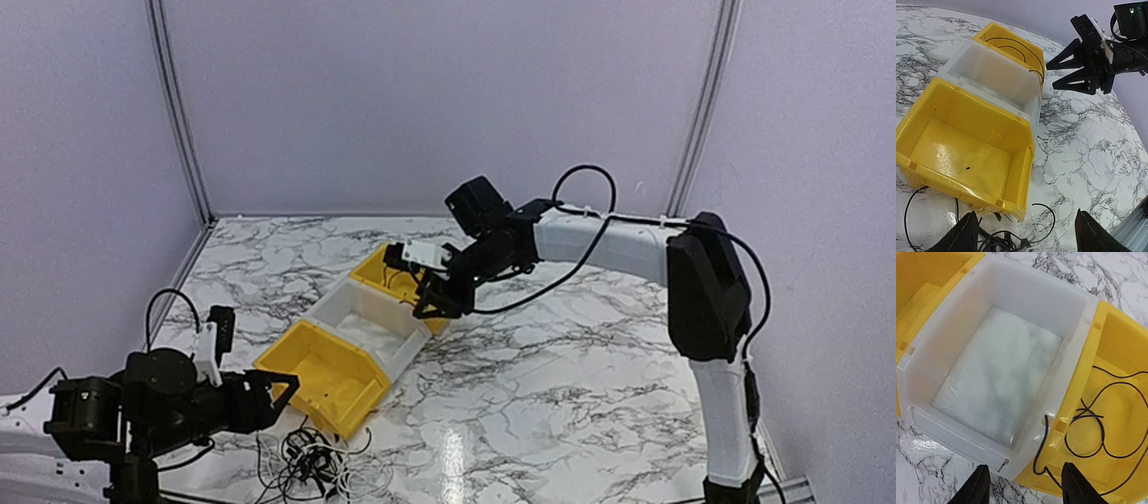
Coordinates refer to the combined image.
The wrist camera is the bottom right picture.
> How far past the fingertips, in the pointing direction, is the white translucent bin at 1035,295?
About 5.3 inches.
